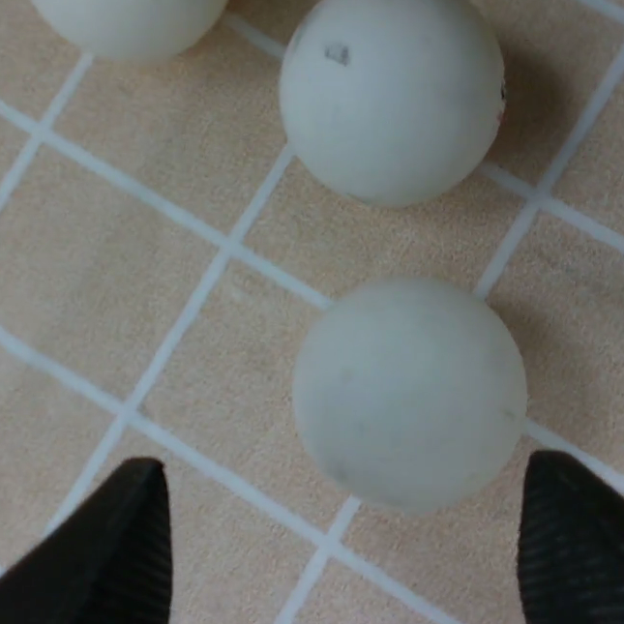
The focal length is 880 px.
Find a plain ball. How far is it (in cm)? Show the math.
Pixel: (411, 398)
Endpoints: (293, 379), (525, 409)
Size in pixels = sqrt((525 - 293)**2 + (409 - 379)**2) = 234 px
Real size ~ 3.8 cm
Depth = focal length * real size / size in pixels = 880 * 3.8 / 234 = 14.3 cm
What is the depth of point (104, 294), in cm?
17.9
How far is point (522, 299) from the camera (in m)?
0.171
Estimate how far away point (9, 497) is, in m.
0.177
